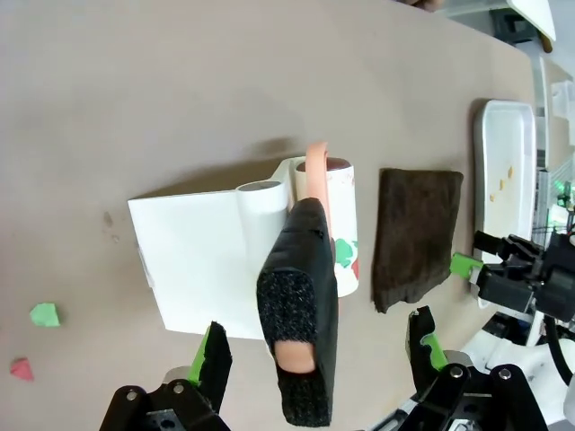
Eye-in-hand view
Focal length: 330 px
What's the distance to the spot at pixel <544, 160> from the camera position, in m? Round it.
That's 1.33 m.

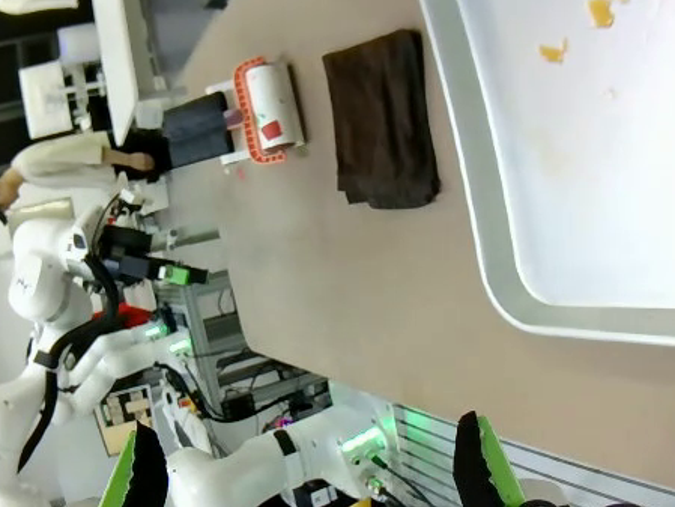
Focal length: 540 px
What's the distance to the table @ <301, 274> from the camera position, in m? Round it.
That's 0.80 m.

